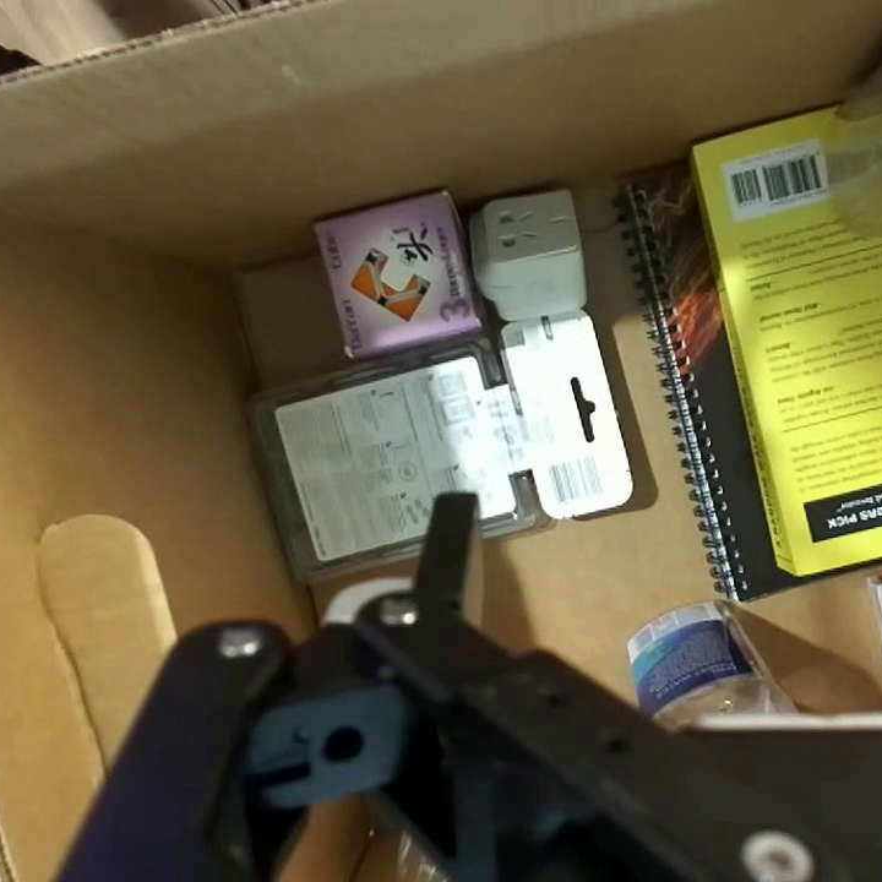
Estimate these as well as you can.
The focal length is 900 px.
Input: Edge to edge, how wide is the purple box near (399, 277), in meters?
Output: It's about 0.062 m across.
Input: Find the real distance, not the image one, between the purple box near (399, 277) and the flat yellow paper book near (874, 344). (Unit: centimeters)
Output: Close to 21.7 cm.
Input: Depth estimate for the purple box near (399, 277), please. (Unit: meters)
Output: Roughly 0.392 m from the viewpoint.
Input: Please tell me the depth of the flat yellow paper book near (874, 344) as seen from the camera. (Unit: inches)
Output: Somewhere near 16.3 in.
